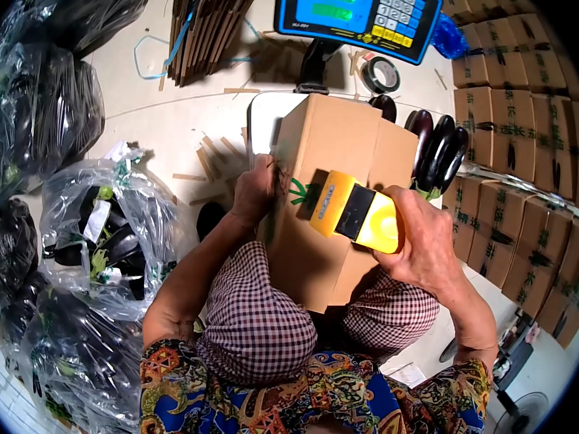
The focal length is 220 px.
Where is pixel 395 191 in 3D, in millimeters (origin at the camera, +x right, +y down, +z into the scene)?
(110, -26, 210)

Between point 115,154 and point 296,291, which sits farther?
point 115,154

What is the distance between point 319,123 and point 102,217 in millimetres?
542

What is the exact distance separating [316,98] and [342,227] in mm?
159

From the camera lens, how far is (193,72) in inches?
16.34

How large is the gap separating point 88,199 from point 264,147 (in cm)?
45.9

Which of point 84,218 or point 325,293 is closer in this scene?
point 325,293

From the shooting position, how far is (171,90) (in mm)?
436

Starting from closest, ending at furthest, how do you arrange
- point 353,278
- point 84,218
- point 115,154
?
point 353,278
point 115,154
point 84,218

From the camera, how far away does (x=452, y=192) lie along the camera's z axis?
64.6 centimetres

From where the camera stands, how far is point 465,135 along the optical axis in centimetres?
52.8

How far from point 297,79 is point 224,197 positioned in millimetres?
364

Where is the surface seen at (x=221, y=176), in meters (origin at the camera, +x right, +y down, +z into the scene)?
(-0.171, -0.104, 0.537)

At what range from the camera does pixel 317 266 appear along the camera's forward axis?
28.8 centimetres

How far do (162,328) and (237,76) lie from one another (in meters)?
0.562

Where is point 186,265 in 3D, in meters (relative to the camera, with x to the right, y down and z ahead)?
(-0.154, 0.072, 0.301)

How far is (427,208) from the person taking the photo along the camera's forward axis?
0.204 m

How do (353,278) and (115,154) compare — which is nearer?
(353,278)

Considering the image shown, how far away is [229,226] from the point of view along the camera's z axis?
34.2 cm

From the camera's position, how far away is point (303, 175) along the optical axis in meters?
0.266

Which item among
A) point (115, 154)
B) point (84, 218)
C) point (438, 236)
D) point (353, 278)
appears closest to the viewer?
point (438, 236)

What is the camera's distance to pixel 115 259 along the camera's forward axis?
1.316 ft

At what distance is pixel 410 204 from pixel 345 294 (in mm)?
197
